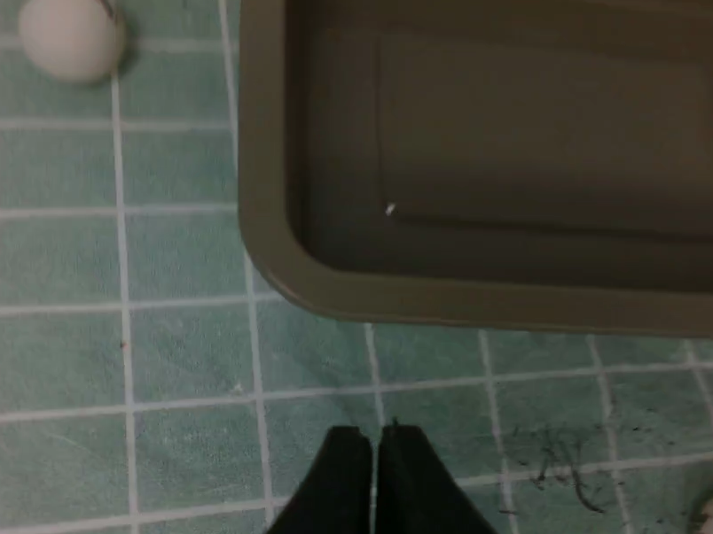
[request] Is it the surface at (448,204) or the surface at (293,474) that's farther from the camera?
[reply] The surface at (448,204).
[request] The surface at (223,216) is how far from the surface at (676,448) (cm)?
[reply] 21 cm.
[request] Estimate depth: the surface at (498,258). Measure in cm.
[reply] 34 cm.
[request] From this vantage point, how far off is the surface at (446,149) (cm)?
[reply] 36 cm.
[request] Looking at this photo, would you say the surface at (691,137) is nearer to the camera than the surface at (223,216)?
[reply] No.
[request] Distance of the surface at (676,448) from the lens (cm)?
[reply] 33 cm.
